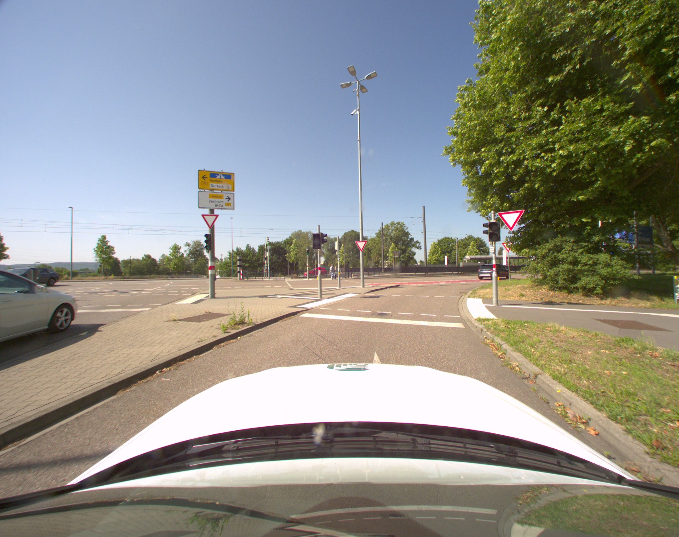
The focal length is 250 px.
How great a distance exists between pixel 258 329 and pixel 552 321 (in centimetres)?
721

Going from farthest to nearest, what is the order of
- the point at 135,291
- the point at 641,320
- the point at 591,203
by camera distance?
the point at 135,291 > the point at 591,203 > the point at 641,320

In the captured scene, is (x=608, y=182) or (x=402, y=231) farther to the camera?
(x=402, y=231)

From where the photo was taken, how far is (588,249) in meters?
11.1

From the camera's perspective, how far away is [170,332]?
18.0 feet

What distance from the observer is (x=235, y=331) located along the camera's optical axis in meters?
5.67

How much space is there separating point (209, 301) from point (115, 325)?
5.47 meters

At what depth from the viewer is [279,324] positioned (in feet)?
22.0

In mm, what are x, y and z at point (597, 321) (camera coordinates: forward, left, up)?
(6527, -6517, -1379)

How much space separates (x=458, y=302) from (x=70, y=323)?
12220 mm

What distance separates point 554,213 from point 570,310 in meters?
5.95

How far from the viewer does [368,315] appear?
7996 mm

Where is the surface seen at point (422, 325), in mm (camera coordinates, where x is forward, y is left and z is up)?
(6513, -1995, -1485)

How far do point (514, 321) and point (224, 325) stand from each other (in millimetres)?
7046

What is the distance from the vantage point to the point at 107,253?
148ft

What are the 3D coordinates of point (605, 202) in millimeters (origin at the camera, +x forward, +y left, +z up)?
(10809, -11130, 2702)

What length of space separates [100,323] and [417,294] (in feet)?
40.4

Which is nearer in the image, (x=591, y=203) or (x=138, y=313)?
(x=138, y=313)

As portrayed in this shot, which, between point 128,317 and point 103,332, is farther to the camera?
point 128,317

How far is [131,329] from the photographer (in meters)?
5.83

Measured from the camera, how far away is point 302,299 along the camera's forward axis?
1188 cm

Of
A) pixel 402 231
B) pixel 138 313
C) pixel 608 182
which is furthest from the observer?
pixel 402 231

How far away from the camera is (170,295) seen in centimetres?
1365
